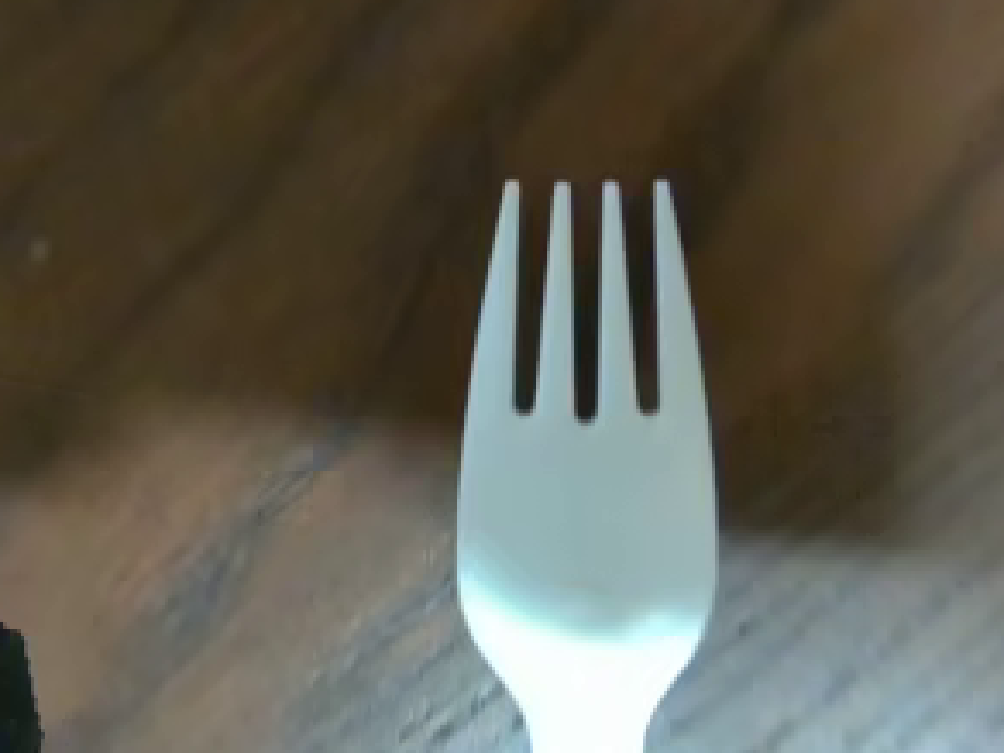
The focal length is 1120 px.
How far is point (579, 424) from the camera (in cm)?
11.0
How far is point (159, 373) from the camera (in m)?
0.123
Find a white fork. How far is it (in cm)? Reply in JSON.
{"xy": [582, 493], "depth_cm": 10.9}
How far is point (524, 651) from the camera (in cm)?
11.2
